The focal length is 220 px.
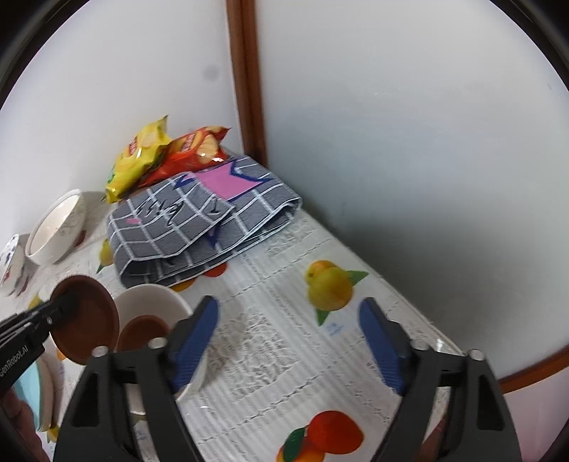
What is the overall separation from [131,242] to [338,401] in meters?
0.282

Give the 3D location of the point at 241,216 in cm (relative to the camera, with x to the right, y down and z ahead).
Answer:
(-6.1, -3.3, 27.5)

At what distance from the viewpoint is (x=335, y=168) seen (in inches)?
15.64

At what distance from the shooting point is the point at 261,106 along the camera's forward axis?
472 millimetres

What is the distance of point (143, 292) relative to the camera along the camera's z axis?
0.173m

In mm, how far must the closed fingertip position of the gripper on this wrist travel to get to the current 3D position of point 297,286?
112

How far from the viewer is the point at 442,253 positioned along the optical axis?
0.278m

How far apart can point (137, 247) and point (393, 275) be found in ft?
1.406

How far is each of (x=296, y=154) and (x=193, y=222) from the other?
0.304 m

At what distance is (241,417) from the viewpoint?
5.81 inches

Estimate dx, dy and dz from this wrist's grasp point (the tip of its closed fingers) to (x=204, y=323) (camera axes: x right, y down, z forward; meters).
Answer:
(-0.038, -0.001, -0.043)

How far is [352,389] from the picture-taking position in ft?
0.535

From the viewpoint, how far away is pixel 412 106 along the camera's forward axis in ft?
0.685

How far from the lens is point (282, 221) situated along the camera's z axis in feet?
0.900

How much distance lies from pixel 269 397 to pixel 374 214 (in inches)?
13.04

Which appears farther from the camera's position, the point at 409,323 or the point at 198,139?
the point at 198,139

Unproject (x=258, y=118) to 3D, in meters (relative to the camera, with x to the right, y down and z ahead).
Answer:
(-0.080, -0.318, 0.495)

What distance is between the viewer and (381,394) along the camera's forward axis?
15.6 cm

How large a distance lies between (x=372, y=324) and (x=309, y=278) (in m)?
0.160

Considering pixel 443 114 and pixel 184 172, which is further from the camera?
pixel 184 172

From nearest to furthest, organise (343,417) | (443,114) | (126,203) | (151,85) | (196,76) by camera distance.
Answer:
(343,417)
(443,114)
(126,203)
(151,85)
(196,76)

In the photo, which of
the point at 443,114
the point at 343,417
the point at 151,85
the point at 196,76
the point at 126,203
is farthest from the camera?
the point at 196,76

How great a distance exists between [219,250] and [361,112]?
0.287 meters

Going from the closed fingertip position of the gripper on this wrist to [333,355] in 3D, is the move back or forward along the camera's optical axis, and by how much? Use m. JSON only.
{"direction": "forward", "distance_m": 0.058}

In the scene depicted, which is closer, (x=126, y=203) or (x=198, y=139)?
(x=126, y=203)

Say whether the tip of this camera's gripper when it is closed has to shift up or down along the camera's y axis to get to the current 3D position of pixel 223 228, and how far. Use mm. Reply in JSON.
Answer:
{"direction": "up", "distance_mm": 54}

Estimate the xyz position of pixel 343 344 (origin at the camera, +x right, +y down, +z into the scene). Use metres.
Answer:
(0.053, 0.101, 0.194)
